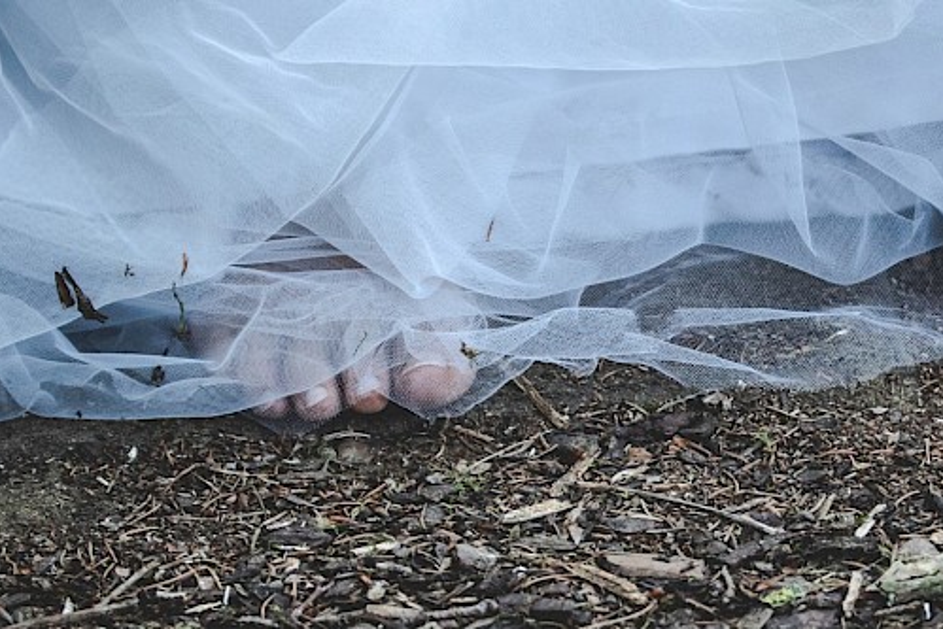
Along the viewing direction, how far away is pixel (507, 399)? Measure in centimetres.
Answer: 89.6
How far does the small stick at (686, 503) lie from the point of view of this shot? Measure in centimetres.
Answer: 83.1
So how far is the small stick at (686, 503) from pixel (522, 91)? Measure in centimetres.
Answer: 16.0
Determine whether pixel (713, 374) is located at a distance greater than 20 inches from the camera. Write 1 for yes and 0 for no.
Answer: 1
